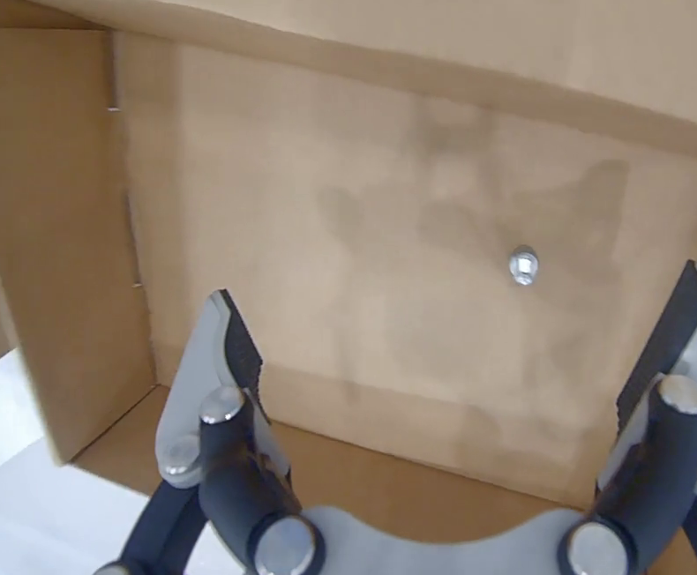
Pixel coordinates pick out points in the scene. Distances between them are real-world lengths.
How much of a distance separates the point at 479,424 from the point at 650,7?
0.196 metres

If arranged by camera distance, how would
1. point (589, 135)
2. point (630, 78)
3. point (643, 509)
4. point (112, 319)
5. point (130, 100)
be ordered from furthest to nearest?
point (112, 319)
point (130, 100)
point (589, 135)
point (630, 78)
point (643, 509)

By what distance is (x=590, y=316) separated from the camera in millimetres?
173

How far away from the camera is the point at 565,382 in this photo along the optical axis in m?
0.192

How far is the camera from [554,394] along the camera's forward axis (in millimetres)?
196

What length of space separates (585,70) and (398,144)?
0.297ft

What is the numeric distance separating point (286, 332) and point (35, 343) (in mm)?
106

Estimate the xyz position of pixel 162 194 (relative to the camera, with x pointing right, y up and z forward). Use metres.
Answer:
(-0.086, 0.045, 0.217)

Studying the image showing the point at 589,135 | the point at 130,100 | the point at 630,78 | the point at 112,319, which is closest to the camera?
the point at 630,78

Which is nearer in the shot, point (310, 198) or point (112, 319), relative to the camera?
point (310, 198)

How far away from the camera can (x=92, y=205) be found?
0.207 metres

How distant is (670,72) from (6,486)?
1.204 feet

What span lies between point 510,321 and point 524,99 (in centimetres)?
10.4

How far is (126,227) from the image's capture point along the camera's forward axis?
22.8cm

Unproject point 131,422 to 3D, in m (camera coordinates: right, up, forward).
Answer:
(-0.119, -0.075, 0.262)

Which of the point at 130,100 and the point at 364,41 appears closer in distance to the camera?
the point at 364,41

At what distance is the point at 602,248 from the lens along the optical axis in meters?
0.158

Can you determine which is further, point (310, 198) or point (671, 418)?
point (310, 198)

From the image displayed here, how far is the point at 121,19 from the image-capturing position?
0.509ft

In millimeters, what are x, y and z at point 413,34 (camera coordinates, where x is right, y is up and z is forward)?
(15, 59, 95)

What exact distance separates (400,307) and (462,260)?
0.129 feet

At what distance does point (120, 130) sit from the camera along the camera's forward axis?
0.679ft

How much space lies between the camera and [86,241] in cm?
21.0
